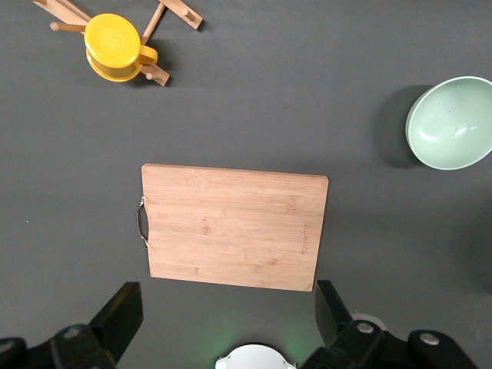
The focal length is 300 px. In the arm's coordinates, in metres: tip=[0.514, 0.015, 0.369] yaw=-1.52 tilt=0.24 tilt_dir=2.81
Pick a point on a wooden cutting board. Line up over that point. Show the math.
Wooden cutting board: at (226, 226)
Going straight down, the gripper lands at: (261, 156)
Offset right in the picture ≈ -0.066 m
Offset up in the picture ≈ -0.130 m
Picture right, in the arm's axes = (cos(yaw), sin(yaw)) = (cos(-1.52), sin(-1.52)) = (0.051, -0.999)
Picture up, in the arm's axes = (-sin(yaw), cos(yaw)) = (0.999, 0.051)
Move = offset right × picture right + offset up × picture up = -0.066 × (0.051, -0.999) + (-0.130) × (0.999, 0.051) = (-0.133, 0.059) m
Goal = tip + move = (0.514, 0.015) + (-0.133, 0.059) = (0.381, 0.074) m
Length of the move = √((-0.133)² + 0.059²) = 0.145 m
Lined up before moving (within 0.02 m)? 0.145 ≥ 0.02, so no
